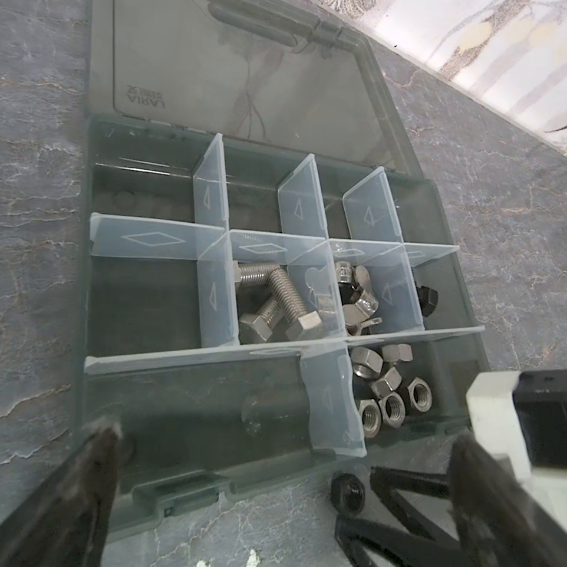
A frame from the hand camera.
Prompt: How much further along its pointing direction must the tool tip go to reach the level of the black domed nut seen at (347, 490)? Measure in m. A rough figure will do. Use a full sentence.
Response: Counting only the direction the gripper points, the black domed nut seen at (347, 490) is ahead of the jaw tips by 0.10m.

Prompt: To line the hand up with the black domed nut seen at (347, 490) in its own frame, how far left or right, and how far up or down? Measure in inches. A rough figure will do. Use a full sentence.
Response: The alignment correction needed for the black domed nut seen at (347, 490) in the tool frame is 2in right and 7in down.

